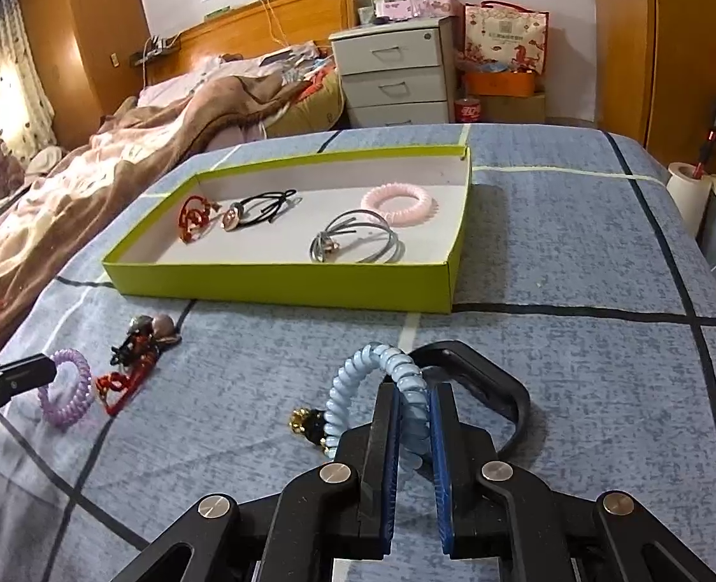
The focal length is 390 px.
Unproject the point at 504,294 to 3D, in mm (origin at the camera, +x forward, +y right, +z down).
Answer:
(200, 78, 2)

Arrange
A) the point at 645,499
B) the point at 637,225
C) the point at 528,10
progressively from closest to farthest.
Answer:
the point at 645,499
the point at 637,225
the point at 528,10

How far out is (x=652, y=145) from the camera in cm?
76.3

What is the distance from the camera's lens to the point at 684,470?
10.3 cm

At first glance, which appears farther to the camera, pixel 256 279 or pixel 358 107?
pixel 358 107

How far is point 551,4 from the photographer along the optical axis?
1.16 metres

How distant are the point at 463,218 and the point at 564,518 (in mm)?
176

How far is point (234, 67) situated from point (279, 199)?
163.3 centimetres

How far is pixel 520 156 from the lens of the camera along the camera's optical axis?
316 millimetres

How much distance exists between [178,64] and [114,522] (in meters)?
2.45

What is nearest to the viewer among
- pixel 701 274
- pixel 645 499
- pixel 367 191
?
pixel 645 499

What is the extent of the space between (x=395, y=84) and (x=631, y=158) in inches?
45.42

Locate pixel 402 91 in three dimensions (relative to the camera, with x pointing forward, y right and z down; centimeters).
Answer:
(126.9, 14.2, -71.5)

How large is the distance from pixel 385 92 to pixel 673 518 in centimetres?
144.3

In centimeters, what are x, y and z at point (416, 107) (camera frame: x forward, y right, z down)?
(130.2, 19.5, -66.7)

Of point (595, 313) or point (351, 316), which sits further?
point (351, 316)

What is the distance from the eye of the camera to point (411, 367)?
12.1 cm

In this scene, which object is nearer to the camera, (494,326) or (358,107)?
(494,326)

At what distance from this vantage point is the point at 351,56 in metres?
1.22

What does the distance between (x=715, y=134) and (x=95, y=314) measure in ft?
4.01

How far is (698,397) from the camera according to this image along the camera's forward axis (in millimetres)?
121

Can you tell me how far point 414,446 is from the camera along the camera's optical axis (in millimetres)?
110

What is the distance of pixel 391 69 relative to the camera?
1.22m
